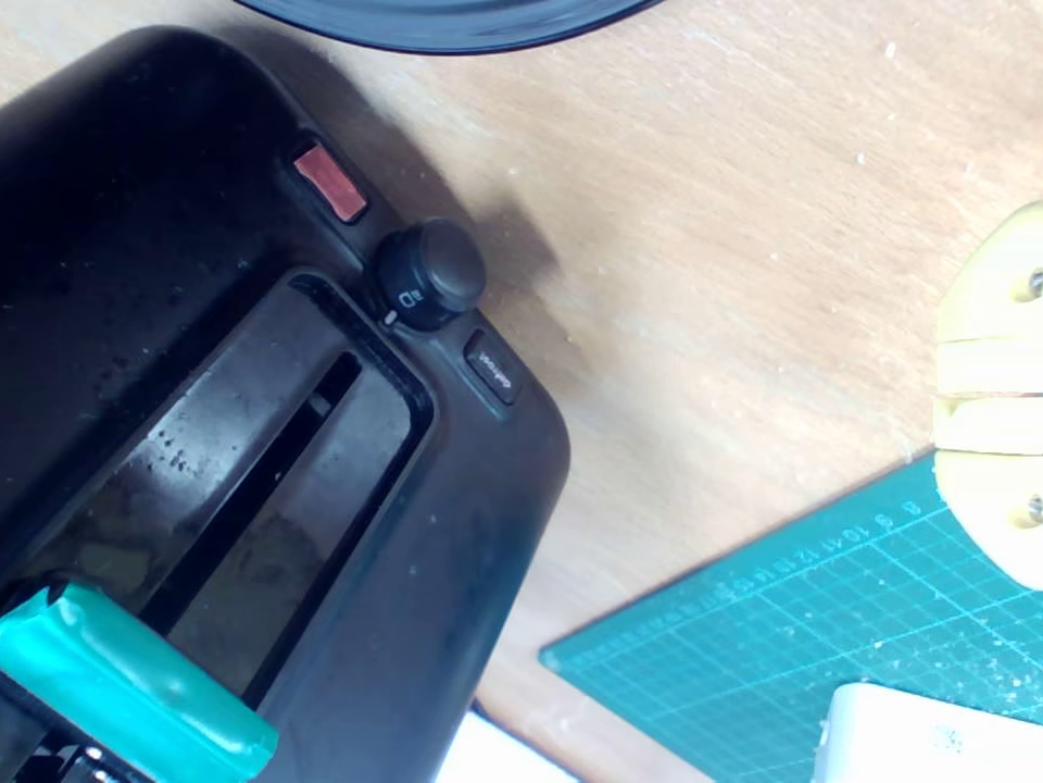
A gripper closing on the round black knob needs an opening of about four centimetres.
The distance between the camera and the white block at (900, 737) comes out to forty-one centimetres.
